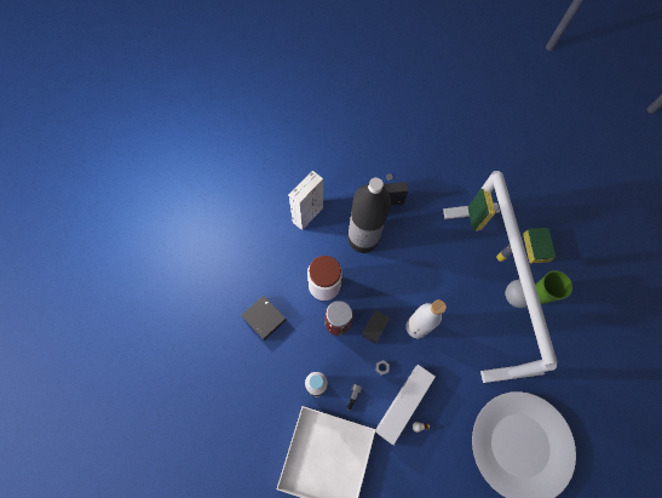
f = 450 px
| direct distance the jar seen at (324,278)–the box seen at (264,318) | 20.2 cm |
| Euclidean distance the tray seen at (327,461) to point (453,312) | 49.4 cm |
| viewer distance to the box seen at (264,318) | 114.6 cm |
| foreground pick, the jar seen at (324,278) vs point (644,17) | the jar seen at (324,278) |
